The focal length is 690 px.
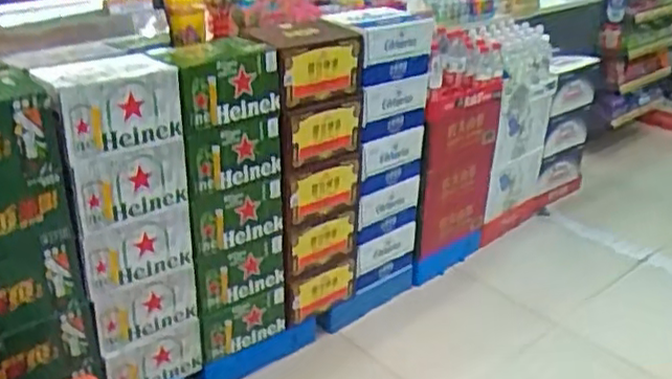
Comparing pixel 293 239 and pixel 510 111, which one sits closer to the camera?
pixel 293 239

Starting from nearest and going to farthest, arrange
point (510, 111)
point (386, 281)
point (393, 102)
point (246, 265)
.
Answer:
point (246, 265) < point (393, 102) < point (386, 281) < point (510, 111)

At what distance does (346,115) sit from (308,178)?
0.23m

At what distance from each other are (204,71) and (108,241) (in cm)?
48.1

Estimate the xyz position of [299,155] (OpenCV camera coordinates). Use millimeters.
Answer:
(-107, -101, 2036)

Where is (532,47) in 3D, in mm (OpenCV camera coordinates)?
(802, -579, 2806)

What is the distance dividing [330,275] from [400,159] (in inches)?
18.38

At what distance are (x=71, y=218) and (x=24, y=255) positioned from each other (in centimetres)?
13.1

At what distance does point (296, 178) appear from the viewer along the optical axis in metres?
2.05

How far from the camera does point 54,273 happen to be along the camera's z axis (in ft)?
5.34

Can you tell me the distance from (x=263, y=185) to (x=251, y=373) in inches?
24.06

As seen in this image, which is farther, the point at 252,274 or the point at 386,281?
the point at 386,281

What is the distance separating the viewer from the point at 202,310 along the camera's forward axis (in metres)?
1.99

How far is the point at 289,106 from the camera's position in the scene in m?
1.91

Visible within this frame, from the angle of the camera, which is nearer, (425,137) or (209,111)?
(209,111)

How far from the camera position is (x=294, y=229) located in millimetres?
2045

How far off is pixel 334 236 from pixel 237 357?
492mm

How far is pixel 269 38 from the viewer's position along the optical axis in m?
2.04

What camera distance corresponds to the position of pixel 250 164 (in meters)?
1.92

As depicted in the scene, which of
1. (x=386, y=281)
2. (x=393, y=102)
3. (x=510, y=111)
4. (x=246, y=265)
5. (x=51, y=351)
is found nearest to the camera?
(x=51, y=351)

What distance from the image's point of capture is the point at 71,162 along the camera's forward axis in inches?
61.49

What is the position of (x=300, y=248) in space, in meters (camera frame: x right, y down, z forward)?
(-0.108, 0.182, 2.119)

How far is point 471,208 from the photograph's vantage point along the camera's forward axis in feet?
9.27
